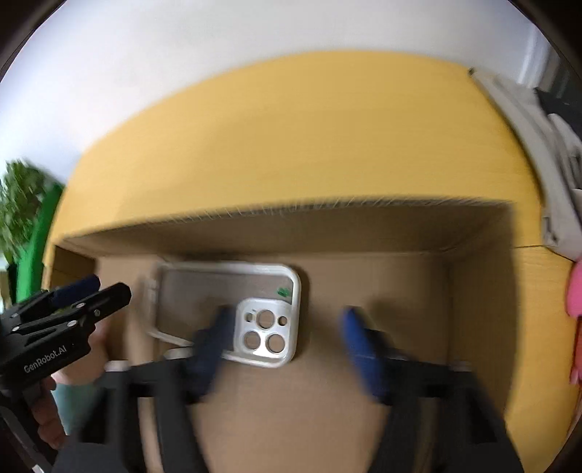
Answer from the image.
Distance of the spot at (x=394, y=104) relative to the box at (x=473, y=237), in mm? Just the number. Answer "n/a" if you can't see it.
201
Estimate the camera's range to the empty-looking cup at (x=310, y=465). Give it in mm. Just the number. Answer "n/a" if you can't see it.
n/a
How far is the spot at (x=377, y=346) from me, looking through this camera, in mm? Just the number.
84
